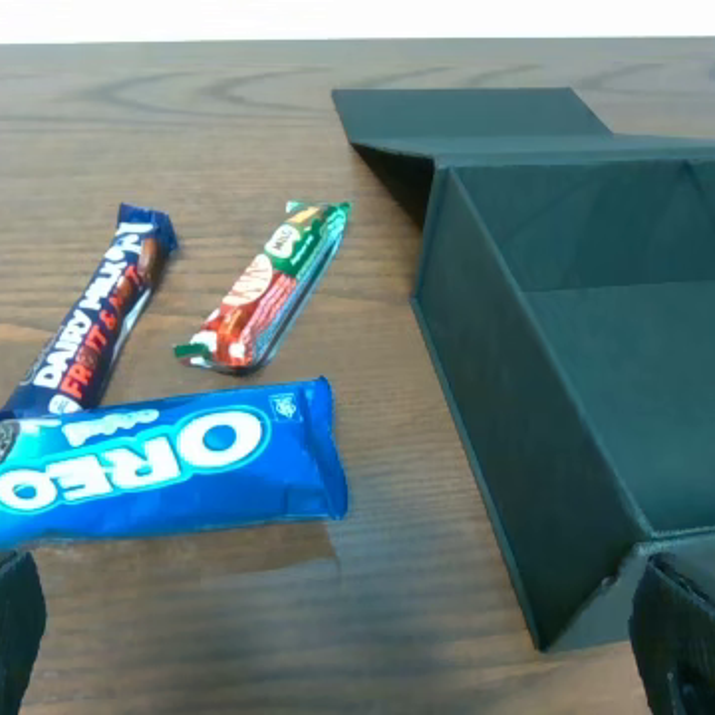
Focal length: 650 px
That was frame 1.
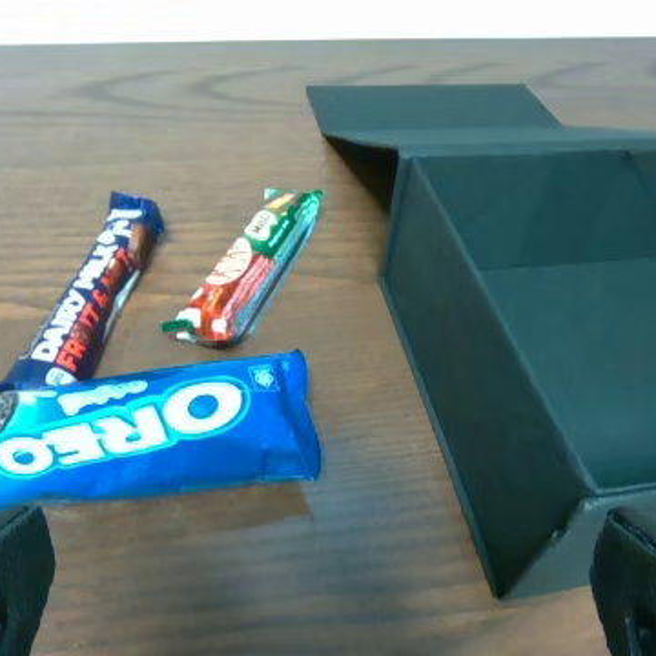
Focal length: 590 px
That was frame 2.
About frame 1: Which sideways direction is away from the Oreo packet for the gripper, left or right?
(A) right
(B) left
A
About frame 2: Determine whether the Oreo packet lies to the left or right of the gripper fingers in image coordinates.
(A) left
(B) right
A
